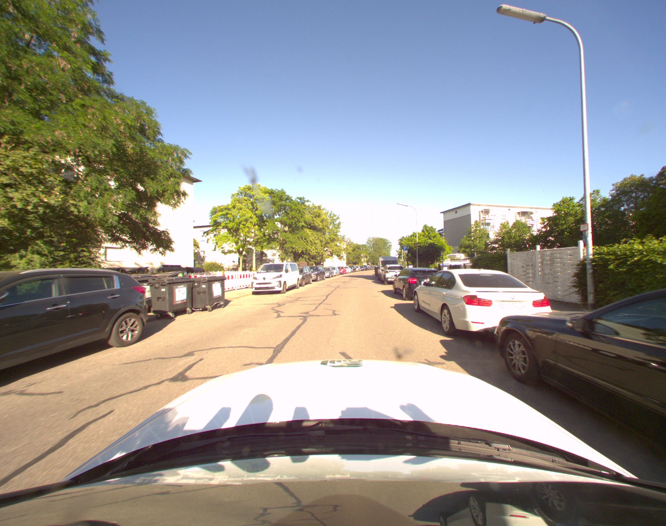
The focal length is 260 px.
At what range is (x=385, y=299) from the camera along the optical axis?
36.6 feet

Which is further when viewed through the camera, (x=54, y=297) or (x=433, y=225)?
(x=433, y=225)

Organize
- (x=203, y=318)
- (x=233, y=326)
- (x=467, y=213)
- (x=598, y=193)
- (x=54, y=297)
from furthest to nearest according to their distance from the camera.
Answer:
1. (x=467, y=213)
2. (x=598, y=193)
3. (x=203, y=318)
4. (x=233, y=326)
5. (x=54, y=297)

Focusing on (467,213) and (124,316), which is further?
(467,213)

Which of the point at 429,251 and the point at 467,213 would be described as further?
the point at 467,213

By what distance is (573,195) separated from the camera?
35.4 metres

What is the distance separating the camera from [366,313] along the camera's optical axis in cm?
789

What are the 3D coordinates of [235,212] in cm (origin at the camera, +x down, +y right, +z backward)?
(-758, -1494, -3958)

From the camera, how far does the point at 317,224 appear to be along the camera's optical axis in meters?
54.4

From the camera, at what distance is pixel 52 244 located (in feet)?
27.0

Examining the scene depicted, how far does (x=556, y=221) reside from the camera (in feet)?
119

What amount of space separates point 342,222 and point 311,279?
4796cm

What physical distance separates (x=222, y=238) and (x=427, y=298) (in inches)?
1646

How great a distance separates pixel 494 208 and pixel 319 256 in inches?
1843

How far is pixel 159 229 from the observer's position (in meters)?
11.6

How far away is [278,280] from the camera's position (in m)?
14.8

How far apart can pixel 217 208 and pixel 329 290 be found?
36.7 m

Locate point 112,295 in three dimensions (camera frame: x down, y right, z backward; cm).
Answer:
(63, -432, -512)

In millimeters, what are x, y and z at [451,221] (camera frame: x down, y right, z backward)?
(-11484, 33104, -70853)

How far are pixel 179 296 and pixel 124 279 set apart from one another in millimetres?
3213

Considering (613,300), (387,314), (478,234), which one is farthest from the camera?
(478,234)

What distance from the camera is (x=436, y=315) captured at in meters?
6.48

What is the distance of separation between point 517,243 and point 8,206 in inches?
2352
